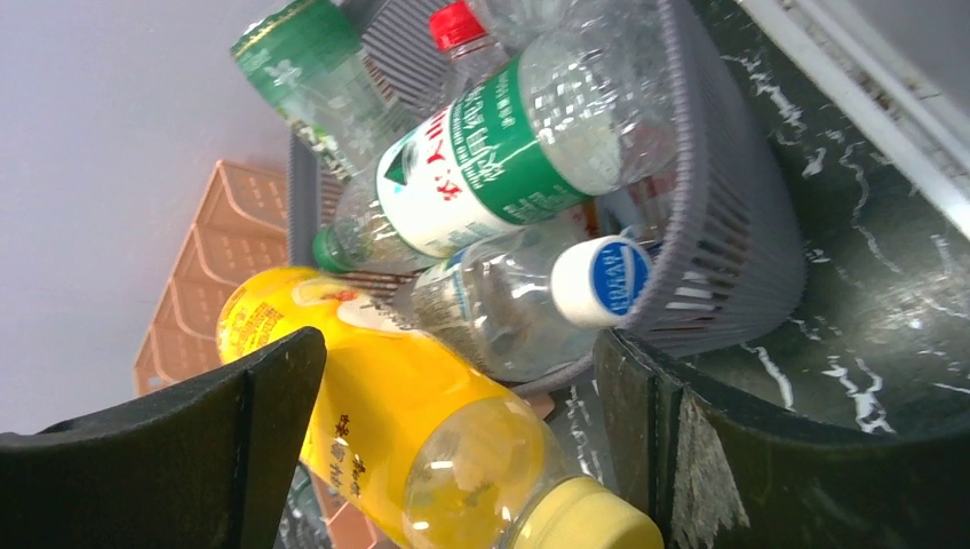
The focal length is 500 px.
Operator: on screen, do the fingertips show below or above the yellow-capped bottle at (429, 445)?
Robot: Above.
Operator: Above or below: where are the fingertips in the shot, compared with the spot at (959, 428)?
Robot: Above.
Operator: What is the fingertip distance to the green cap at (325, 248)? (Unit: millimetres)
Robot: Around 156 mm.
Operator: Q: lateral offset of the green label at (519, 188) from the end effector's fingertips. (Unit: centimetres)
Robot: 2.3 cm right.
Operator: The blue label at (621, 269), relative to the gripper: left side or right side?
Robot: Right.
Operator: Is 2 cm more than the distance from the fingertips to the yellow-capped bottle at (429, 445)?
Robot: No.
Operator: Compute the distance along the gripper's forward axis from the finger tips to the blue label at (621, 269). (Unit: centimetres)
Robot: Around 2.3 cm.
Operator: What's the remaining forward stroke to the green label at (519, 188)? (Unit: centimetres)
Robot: Around 6.4 cm.
